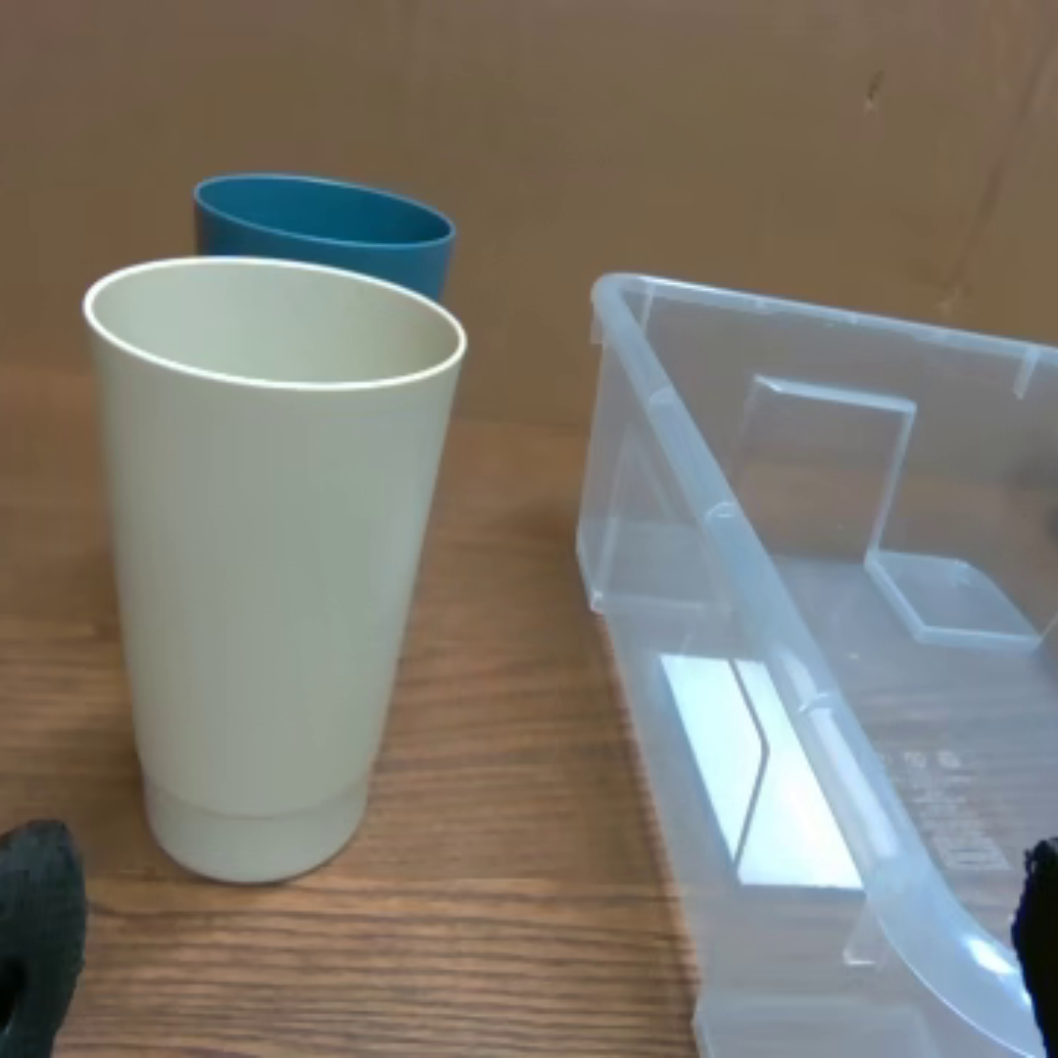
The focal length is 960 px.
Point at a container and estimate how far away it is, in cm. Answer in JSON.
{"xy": [912, 677], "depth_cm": 44.6}
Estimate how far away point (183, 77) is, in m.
0.498
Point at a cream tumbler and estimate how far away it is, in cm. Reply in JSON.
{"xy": [283, 480], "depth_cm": 20.9}
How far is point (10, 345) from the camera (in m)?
0.558
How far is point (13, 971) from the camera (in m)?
0.083
